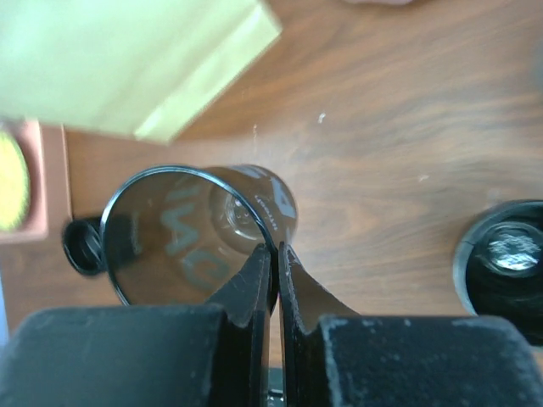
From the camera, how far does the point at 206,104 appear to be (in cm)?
42.0

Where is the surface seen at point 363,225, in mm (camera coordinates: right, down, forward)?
(88, 18, 346)

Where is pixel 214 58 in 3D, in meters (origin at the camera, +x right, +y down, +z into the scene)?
(-0.068, -0.161, 0.354)

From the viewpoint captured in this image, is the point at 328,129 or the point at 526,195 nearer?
the point at 526,195

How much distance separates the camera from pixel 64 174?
0.549 meters

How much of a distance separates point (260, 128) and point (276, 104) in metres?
0.033

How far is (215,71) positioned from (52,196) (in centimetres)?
36.1

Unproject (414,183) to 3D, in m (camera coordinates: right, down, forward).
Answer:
(0.131, -0.024, 0.321)

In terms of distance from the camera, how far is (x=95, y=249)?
1.564 feet

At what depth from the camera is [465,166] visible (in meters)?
0.301

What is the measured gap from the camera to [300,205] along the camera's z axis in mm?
374

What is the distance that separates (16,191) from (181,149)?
13.69 inches

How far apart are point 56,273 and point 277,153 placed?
48.4cm

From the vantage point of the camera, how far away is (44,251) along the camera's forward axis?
23.73 inches

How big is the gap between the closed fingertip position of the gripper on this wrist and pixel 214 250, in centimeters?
6.7

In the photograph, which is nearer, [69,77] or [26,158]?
[69,77]

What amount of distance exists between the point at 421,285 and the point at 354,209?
0.324ft

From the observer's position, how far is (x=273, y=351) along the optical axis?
0.404 meters

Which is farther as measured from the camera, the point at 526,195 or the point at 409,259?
the point at 409,259

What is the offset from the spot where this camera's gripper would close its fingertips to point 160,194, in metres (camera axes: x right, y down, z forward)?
(-0.059, -0.025, 0.022)

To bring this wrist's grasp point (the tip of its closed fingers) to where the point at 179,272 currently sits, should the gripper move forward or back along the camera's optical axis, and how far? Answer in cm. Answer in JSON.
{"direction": "forward", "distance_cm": 3.6}

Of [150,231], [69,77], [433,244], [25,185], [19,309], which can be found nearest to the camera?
[150,231]

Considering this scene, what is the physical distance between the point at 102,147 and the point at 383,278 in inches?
17.63

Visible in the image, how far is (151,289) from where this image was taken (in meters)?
0.170

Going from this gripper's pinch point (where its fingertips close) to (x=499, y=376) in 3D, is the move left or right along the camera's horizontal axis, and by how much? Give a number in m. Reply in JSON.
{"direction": "right", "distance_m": 0.021}

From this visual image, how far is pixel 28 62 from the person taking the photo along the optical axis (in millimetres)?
249

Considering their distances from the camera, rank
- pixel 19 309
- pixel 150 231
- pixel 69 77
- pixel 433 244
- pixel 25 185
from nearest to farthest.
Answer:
pixel 150 231 < pixel 69 77 < pixel 433 244 < pixel 25 185 < pixel 19 309
